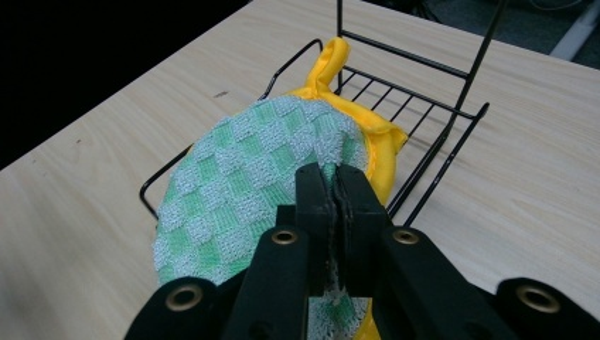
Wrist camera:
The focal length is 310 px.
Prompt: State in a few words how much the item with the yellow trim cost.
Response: Can't tell from the photo.

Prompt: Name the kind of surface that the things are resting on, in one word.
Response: Table

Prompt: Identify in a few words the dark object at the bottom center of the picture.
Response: A black robotic gripper

Prompt: For this image, determine the depth of the spot at pixel x=61, y=204. (Unit: centimeters) Format: JSON
Response: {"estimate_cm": 27.0}

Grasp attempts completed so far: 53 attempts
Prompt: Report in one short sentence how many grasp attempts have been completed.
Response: 53 grasp attempts have been completed.

